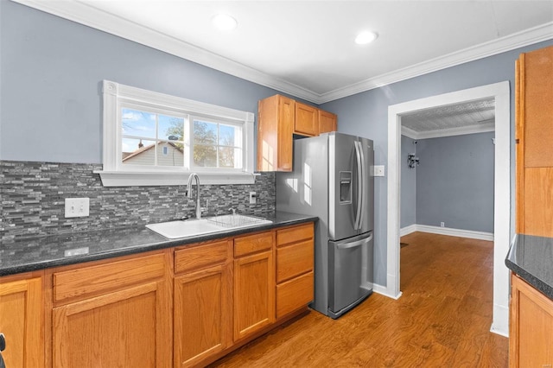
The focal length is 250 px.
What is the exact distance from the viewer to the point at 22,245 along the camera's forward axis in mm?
1380

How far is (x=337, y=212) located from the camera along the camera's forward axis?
95.7 inches

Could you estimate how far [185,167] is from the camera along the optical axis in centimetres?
232

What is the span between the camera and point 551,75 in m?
1.45

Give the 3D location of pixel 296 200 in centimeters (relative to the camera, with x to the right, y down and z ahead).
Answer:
(22, 18, 273)

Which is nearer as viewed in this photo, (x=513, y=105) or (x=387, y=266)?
(x=513, y=105)

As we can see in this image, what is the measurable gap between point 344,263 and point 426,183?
16.0 feet

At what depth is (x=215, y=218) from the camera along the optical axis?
235 cm

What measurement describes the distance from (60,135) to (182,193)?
2.98 feet

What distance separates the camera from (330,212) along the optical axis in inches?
95.9

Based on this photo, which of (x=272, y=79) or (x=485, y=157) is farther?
(x=485, y=157)

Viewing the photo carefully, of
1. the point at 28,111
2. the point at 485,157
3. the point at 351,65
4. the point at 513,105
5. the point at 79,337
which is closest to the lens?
the point at 79,337

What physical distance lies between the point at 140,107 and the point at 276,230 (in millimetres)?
1493

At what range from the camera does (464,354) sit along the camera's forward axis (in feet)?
6.17

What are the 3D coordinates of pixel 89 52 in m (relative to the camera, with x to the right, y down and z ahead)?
(-1.31, -0.92, 1.77)

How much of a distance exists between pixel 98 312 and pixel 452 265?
4.42m

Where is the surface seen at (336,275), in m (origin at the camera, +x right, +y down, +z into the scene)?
(0.57, 0.87, 2.41)

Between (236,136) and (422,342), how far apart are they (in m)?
2.50

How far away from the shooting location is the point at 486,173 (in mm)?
5445

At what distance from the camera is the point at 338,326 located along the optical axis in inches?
89.2

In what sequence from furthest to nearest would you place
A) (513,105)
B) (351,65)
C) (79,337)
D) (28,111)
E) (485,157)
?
1. (485,157)
2. (351,65)
3. (513,105)
4. (28,111)
5. (79,337)

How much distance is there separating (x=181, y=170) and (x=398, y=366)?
2.26 meters

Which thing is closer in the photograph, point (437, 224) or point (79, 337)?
point (79, 337)
